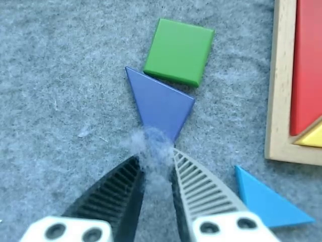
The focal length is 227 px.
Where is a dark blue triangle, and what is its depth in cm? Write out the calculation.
Position in the image: (161, 103)
Edges: (141, 121), (161, 82)
Apparent size = √((161 − 141)² + (121 − 82)²) = 44 px
True size ≈ 2.5 cm
Depth = focal length × true size ÷ apparent size = 227 × 2.5 ÷ 44 = 12.9 cm
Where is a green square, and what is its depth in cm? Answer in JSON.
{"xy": [179, 50], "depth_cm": 13.3}
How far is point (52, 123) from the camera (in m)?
0.144
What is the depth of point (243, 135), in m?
0.132
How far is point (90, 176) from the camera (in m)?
0.137
